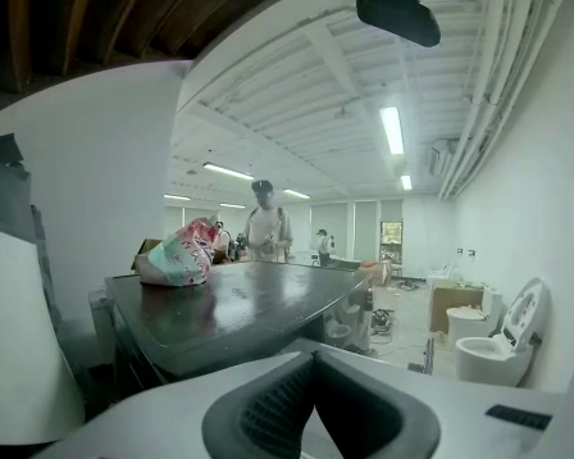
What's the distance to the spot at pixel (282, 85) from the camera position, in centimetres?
197 centimetres
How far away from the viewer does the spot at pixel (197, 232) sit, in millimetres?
515 millimetres
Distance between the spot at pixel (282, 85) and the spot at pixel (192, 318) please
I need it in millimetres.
2452 millimetres
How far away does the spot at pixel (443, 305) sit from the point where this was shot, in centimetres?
209 centimetres
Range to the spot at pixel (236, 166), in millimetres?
4238 millimetres
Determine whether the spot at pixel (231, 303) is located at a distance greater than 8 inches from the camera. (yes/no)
Yes
